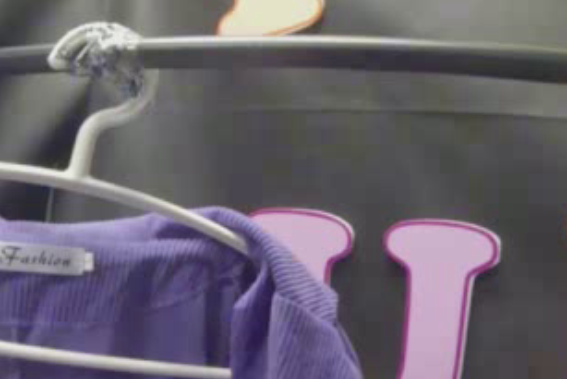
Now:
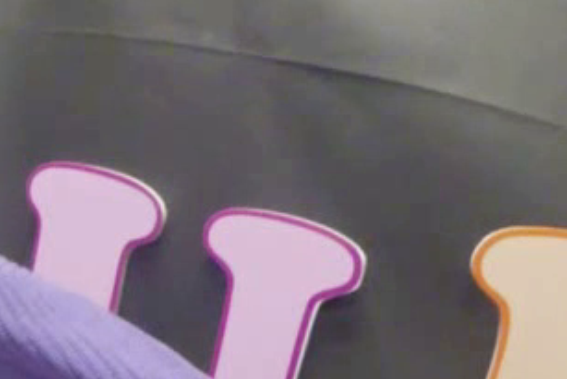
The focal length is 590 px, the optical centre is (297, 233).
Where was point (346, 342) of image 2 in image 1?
[495, 300]
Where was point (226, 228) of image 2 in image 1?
[398, 236]
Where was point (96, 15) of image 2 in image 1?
[264, 94]
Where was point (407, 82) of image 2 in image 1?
[505, 112]
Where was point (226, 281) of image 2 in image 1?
[405, 273]
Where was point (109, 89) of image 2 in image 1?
[292, 149]
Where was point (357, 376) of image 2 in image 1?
[510, 322]
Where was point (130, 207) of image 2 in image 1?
[327, 234]
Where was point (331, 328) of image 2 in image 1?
[484, 292]
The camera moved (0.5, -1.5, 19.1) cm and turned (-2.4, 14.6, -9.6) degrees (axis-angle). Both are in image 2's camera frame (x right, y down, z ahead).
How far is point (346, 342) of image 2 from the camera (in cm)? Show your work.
Match in image 1: (495, 300)
Lens distortion: too large to triangulate
Depth ≈ 40.3 cm
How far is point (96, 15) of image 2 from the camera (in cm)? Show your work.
Match in image 1: (264, 94)
Lens distortion: too large to triangulate
Depth ≈ 52.6 cm
